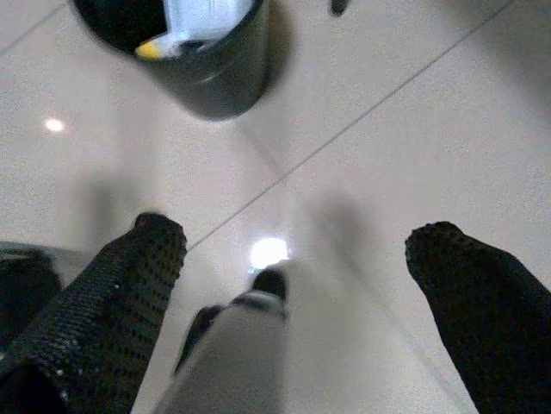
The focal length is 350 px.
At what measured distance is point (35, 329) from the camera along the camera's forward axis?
0.062 metres

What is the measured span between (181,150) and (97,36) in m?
0.254

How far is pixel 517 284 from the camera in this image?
0.067 m

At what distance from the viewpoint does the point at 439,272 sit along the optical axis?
8.7 centimetres

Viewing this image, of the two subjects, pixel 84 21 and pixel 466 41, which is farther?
pixel 466 41

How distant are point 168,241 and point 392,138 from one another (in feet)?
1.955

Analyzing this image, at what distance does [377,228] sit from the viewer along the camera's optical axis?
609 millimetres

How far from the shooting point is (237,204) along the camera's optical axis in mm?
625

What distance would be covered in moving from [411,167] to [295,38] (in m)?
0.315

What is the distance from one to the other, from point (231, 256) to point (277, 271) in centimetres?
8.7

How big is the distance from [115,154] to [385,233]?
1.659 ft

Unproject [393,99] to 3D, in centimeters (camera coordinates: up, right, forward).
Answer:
(18.7, 21.6, 62.6)

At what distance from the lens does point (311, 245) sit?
24.10 inches

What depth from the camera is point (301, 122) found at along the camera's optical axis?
62.9cm

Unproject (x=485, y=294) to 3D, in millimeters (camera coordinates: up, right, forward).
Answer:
(-19, 44, 71)

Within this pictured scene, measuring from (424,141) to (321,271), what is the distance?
295 millimetres

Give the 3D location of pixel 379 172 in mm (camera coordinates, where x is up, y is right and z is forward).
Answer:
(54, 188, 617)

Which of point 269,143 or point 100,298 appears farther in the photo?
point 269,143

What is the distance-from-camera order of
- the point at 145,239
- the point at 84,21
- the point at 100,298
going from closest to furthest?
the point at 100,298
the point at 145,239
the point at 84,21

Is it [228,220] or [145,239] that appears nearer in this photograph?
[145,239]

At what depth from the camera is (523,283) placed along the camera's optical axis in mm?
67

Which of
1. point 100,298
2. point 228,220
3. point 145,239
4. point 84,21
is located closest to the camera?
point 100,298

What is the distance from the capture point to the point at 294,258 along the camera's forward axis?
61.2 centimetres
